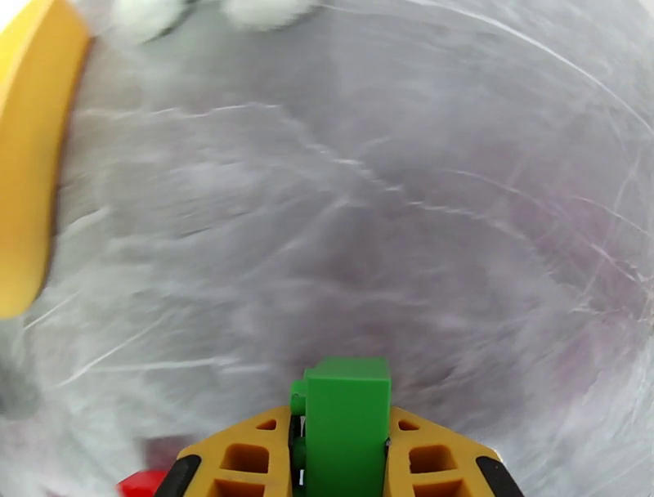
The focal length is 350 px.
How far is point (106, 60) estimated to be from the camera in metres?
0.16

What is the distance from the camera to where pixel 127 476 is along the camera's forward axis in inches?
4.56

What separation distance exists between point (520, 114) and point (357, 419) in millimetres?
134

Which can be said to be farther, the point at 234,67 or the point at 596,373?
the point at 234,67

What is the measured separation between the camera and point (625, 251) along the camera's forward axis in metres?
0.11

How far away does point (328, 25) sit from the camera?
139 millimetres

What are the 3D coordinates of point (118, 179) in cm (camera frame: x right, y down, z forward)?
(-10.4, -3.4, 13.8)

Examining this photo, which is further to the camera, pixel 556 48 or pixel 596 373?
pixel 556 48

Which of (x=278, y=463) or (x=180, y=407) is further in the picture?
(x=180, y=407)

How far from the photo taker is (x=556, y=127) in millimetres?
121

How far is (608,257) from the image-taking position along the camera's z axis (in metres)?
0.11

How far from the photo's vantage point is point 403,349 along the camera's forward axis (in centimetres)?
11.5

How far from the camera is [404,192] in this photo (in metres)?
0.12

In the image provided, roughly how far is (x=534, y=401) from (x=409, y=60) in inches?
5.95

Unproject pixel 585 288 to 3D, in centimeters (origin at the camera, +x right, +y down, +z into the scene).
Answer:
(10.2, 1.5, 11.1)

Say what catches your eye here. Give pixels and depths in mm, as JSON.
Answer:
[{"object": "green lego", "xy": [347, 396], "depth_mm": 71}]

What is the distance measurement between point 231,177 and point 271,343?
0.216 feet

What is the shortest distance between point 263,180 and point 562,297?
0.13 metres
